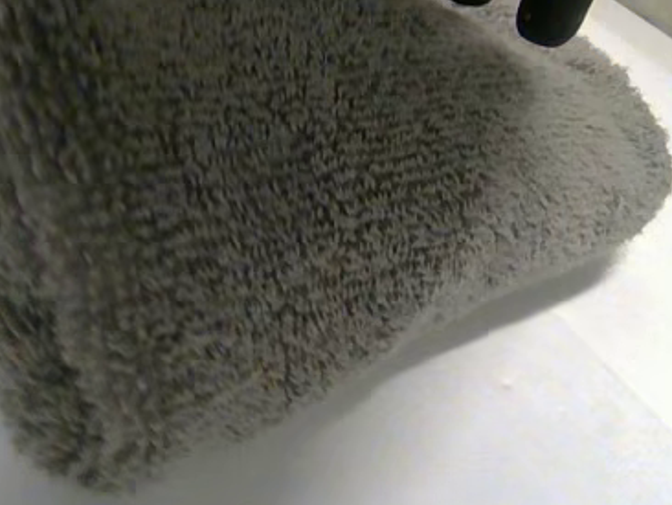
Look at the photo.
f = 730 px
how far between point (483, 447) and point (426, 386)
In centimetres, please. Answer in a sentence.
From point (483, 447) to point (426, 386) it is 1.7 centimeters.
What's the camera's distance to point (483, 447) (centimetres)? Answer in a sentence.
The camera sees point (483, 447) at a depth of 15.8 centimeters.
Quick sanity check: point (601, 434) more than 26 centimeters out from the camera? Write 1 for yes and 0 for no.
0
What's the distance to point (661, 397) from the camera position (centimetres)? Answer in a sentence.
From the viewpoint of this photo, point (661, 397) is 20.4 centimeters away.
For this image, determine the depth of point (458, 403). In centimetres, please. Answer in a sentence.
From the viewpoint of this photo, point (458, 403) is 16.5 centimeters away.
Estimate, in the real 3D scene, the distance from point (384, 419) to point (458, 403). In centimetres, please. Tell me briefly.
Straight-line distance, point (384, 419) to point (458, 403): 2.1 centimeters.
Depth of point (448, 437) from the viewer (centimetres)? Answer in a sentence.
The range from the camera to point (448, 437) is 15.5 centimeters.
